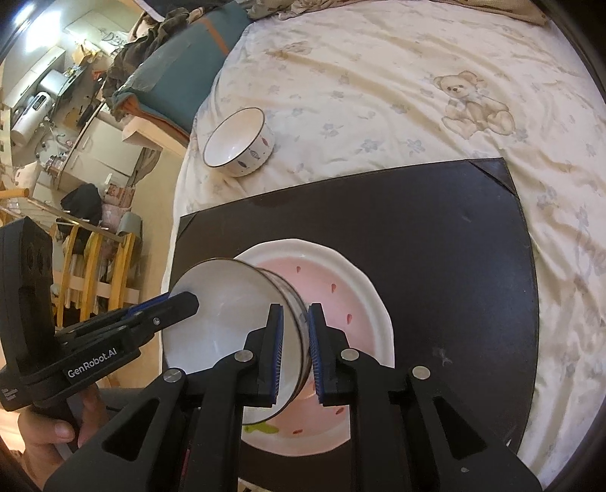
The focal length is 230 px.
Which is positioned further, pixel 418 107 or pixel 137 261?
pixel 137 261

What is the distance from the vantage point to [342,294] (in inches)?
7.44

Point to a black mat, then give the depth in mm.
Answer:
(436, 246), 187 mm

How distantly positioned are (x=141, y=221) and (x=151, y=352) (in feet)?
3.17

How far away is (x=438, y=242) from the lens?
0.19 metres

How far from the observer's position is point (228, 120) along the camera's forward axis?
1.061 feet

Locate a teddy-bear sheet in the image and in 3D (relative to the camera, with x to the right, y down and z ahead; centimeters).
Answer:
(379, 95), at (12.2, -22.5, 26.2)

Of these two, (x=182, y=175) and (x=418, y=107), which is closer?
(x=418, y=107)

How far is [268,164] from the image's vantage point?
0.32 metres

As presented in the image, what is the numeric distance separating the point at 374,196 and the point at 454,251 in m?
0.10

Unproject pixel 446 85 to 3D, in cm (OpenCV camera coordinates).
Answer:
(21.5, -23.5, 21.1)

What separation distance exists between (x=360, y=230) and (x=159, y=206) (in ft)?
5.21

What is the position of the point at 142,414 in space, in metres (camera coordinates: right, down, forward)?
(-0.045, 0.049, 0.046)

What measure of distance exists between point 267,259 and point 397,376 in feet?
0.56

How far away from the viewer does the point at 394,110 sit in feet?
0.81

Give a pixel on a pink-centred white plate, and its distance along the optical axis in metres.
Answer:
(352, 303), 0.181 metres

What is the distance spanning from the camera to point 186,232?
36.1cm

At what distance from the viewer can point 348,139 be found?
270 mm

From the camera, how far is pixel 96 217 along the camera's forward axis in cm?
147.2

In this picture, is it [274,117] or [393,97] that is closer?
[393,97]
